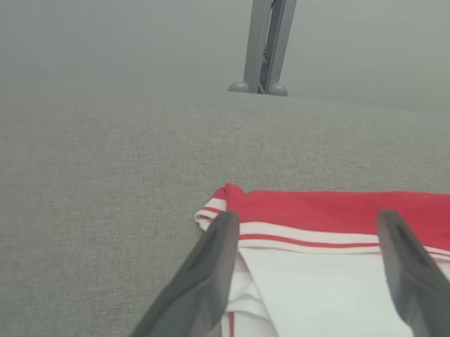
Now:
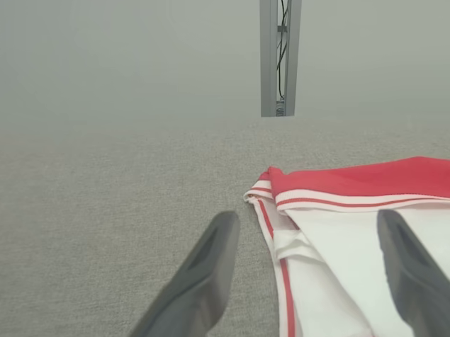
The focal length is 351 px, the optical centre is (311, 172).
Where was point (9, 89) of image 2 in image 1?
out of view
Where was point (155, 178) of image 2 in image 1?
[131, 173]
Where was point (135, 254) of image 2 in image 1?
[109, 278]
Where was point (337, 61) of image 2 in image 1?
[332, 33]
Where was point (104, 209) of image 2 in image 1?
[71, 212]
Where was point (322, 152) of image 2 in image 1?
[315, 158]
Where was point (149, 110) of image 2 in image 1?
[118, 56]
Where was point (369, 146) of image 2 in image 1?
[363, 156]
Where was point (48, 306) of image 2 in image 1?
out of view
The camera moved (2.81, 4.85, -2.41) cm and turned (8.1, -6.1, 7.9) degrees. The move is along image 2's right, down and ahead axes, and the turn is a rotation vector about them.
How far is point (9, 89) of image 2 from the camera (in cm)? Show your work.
In image 1: out of view, so can't triangulate
Depth by eye ≈ 56.9 cm
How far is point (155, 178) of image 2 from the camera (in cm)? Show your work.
In image 1: (131, 173)
Lens distortion: small
With the camera's turn undone = (131, 173) rotated by (-8.1, 6.1, -7.9) degrees = (179, 243)
Disparity in y = 243 - 178 = 65 px
Pixels from centre = 243 - 172 = 71 px
Depth = (focal length · move down - pixels from centre · move ahead) / disparity = (351 · 4.85 - 71 · (-2.41)) / 65 = (1702.35 - (-171.11)) / 65 = 1873.46 / 65 = 28.8 cm
